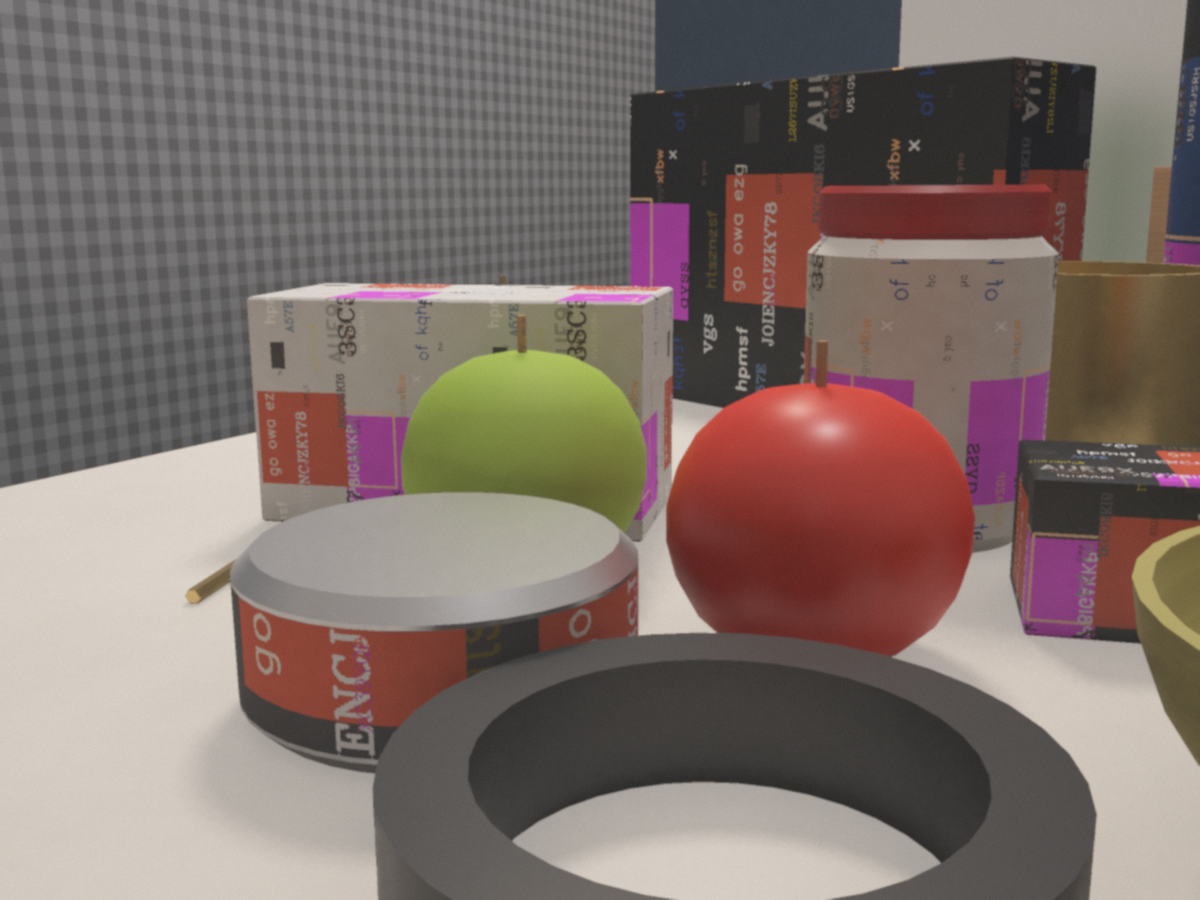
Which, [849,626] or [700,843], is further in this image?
[849,626]

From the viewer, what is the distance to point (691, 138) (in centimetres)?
58.7

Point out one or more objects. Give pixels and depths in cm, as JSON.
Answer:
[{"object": "jar", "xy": [943, 318], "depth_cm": 33.7}]

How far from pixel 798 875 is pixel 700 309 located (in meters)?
0.43

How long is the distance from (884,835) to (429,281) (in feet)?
2.47

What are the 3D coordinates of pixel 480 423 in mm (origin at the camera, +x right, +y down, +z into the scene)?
(-30, -7, 307)

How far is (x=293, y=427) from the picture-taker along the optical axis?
15.33 inches

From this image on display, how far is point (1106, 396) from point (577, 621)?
251mm

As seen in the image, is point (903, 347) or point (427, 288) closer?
point (903, 347)

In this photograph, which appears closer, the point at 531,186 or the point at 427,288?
the point at 427,288

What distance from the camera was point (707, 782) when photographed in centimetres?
22.2

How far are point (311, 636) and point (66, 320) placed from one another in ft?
1.69

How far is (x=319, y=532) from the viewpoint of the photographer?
25.9cm

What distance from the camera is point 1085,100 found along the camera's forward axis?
1.596 ft

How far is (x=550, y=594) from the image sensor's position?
225 millimetres

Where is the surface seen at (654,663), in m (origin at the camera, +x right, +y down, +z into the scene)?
(0.010, 0.038, 0.216)

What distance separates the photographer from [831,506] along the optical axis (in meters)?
0.24

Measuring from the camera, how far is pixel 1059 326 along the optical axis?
1.328ft
